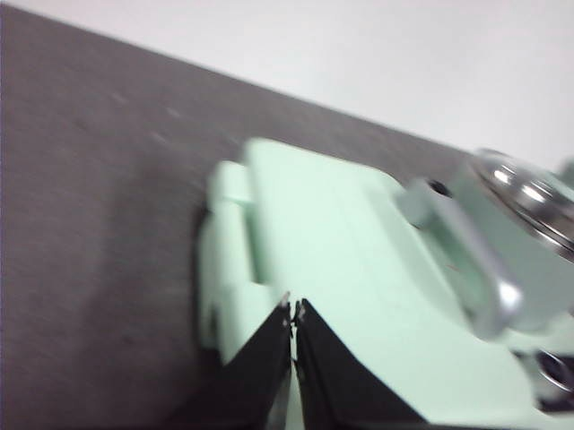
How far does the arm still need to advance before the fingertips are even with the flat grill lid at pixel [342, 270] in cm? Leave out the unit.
12.7

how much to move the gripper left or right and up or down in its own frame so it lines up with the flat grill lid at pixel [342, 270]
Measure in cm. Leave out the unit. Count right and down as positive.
3.0, 5.3

